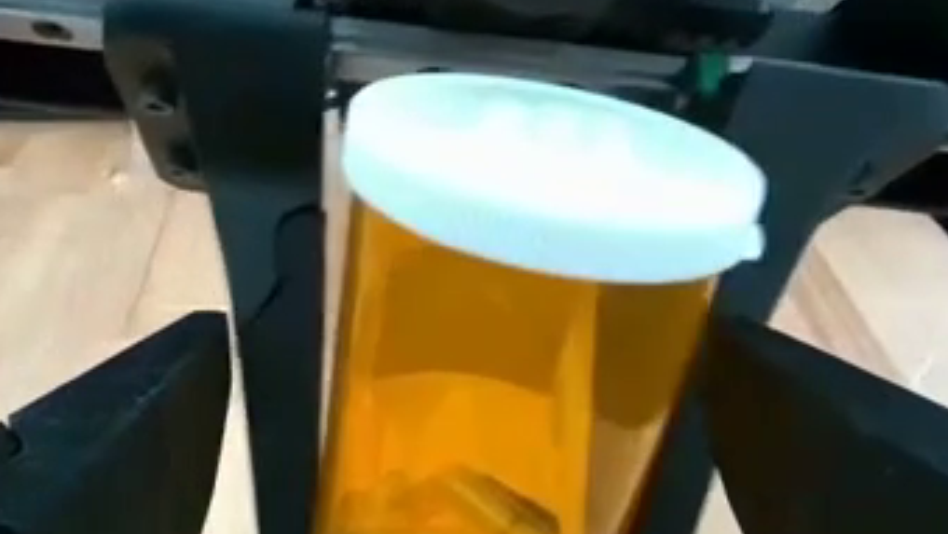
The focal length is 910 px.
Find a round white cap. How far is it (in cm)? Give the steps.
Location: (538, 174)
Edges: (345, 138), (757, 220)
Apparent size = √((757 − 345)² + (220 − 138)²) = 420 px
Real size ≈ 4.3 cm
Depth = focal length × real size ÷ apparent size = 910 × 4.3 ÷ 420 = 9.3 cm
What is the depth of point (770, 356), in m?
0.091
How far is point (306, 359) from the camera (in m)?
0.122
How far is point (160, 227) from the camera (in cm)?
43.5
